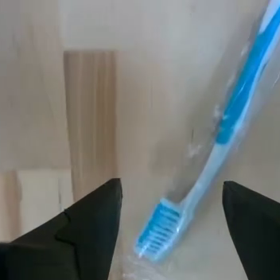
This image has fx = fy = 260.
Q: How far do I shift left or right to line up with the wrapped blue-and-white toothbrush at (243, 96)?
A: right: 3.0 cm
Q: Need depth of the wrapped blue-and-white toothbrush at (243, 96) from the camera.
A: 10.9 cm
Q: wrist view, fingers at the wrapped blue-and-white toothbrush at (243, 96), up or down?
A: up
